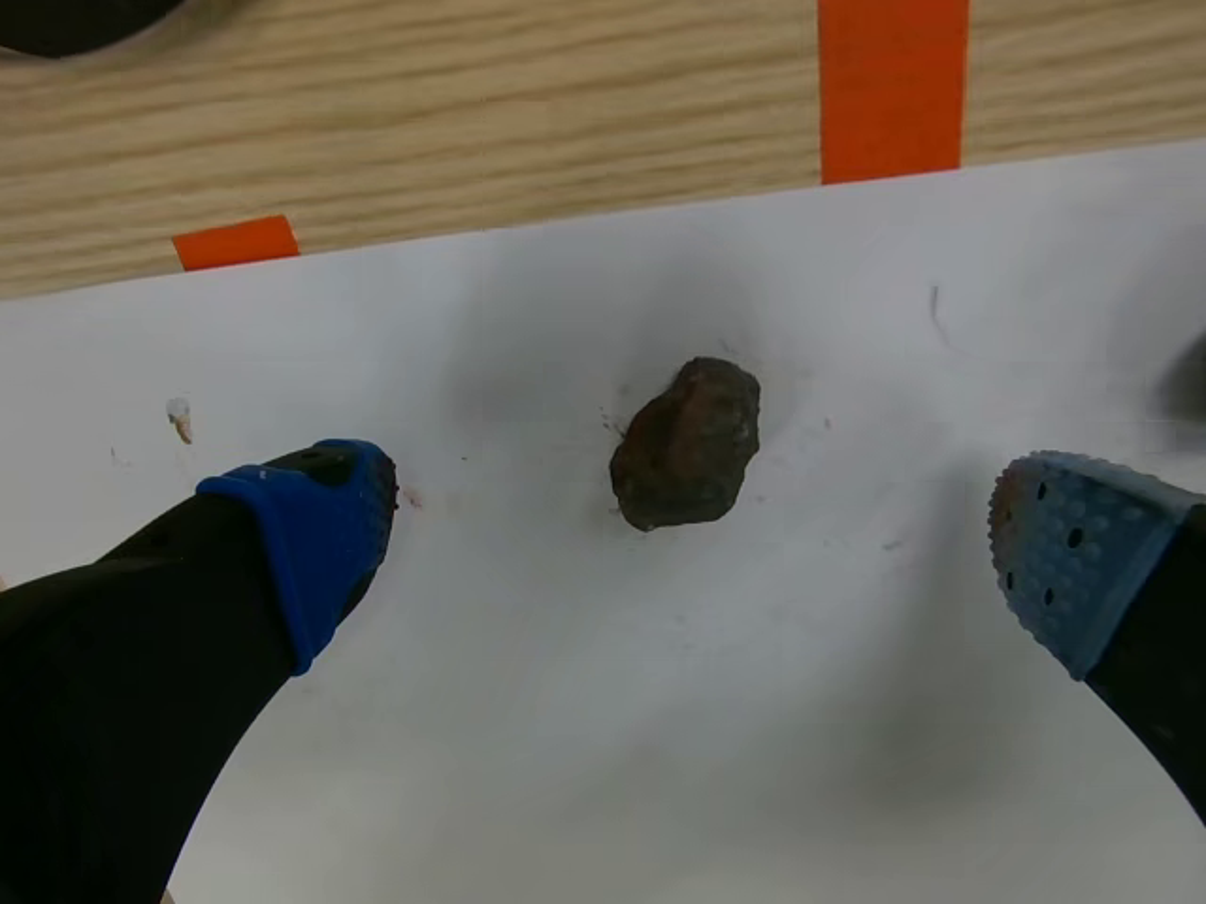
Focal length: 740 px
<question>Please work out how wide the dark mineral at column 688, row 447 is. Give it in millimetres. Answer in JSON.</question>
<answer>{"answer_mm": 21}</answer>
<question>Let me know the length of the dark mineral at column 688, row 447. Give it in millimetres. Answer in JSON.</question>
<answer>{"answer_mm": 29}</answer>
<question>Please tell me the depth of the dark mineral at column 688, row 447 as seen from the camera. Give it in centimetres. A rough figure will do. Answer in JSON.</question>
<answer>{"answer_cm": 11}</answer>
